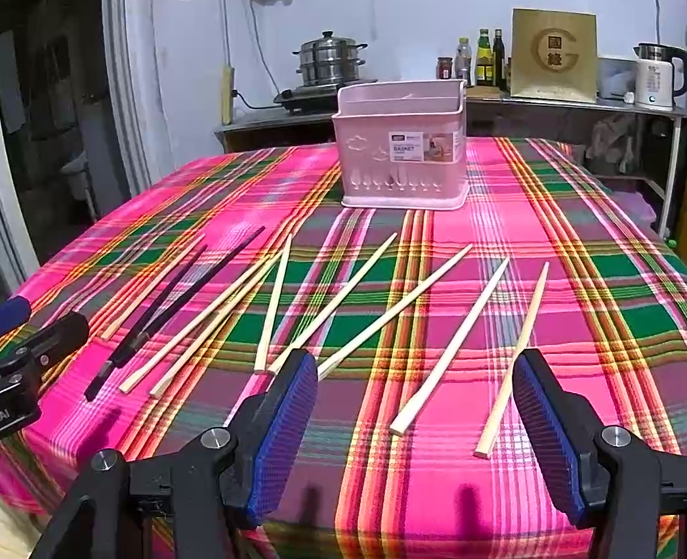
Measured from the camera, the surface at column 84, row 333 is 0.19 m away.
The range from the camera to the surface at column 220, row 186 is 0.64 m.
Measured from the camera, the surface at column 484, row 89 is 1.33 m away.
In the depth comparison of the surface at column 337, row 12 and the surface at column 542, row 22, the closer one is the surface at column 542, row 22.
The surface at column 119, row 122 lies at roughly 1.28 m from the camera.
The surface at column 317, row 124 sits 1.52 m from the camera.
